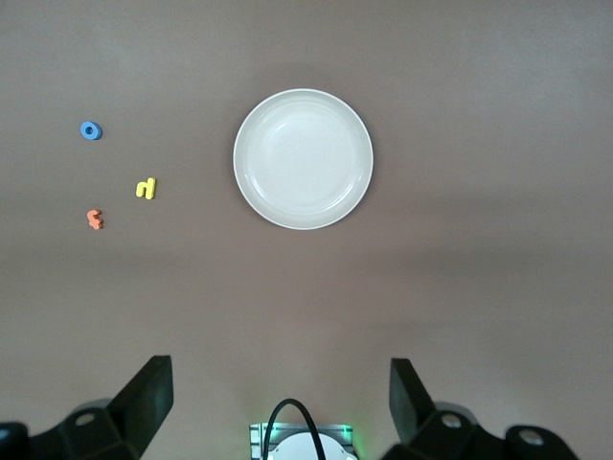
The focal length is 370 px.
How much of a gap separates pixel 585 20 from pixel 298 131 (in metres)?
0.41

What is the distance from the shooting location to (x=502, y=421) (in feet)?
2.26

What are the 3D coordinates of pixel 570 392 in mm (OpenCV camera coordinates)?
(473, 291, 665)

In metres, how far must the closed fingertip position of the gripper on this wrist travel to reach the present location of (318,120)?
0.42

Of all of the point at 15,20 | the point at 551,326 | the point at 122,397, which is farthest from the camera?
the point at 551,326

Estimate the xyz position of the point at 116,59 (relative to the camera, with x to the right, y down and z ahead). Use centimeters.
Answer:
(-26.7, -23.8, 50.9)

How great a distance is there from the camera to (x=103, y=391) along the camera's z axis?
68.3 cm

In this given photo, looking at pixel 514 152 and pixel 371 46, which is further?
pixel 514 152

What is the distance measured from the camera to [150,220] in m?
0.58

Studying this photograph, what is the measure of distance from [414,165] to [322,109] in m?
0.16

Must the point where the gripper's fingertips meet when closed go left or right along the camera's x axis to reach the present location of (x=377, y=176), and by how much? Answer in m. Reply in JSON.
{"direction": "right", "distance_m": 0.114}

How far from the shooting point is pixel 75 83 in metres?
0.52

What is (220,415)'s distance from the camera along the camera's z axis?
696mm

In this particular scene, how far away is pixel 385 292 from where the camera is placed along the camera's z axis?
2.010 ft

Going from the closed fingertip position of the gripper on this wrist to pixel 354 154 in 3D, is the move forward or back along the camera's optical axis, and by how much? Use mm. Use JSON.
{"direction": "forward", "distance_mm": 372}

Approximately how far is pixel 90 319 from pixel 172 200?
270mm

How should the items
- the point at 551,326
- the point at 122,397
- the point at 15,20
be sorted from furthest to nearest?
the point at 551,326 → the point at 15,20 → the point at 122,397

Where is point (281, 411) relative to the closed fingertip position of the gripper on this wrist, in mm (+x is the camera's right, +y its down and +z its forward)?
(-41, 278, 527)

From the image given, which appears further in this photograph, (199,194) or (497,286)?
(497,286)

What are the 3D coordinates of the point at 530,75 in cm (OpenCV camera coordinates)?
(30.7, -21.7, 50.9)

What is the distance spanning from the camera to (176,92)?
0.52m

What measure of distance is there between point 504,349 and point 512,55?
0.47 m

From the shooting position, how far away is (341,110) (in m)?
0.51

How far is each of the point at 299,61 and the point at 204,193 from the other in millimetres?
235

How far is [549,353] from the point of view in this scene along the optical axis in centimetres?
64.2

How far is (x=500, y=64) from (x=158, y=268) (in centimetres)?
59.6

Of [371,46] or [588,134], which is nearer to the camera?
[371,46]
